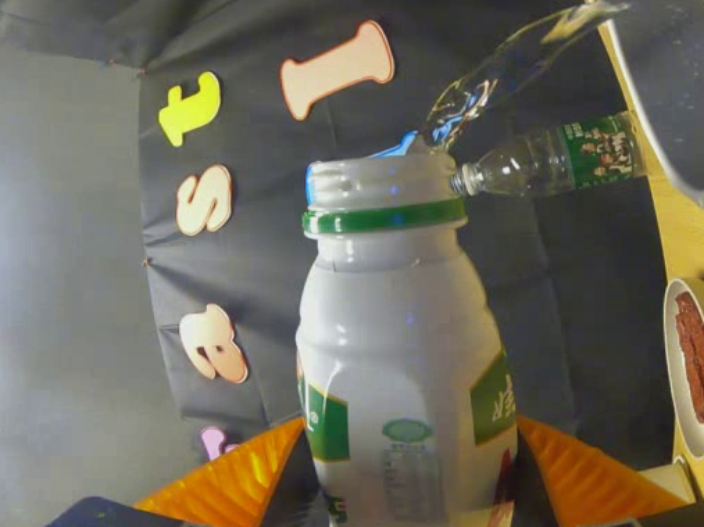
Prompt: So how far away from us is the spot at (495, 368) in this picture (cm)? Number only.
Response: 9.7

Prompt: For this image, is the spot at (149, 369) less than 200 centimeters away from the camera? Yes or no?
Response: Yes.

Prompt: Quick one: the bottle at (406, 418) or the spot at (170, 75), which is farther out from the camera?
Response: spot at (170, 75)

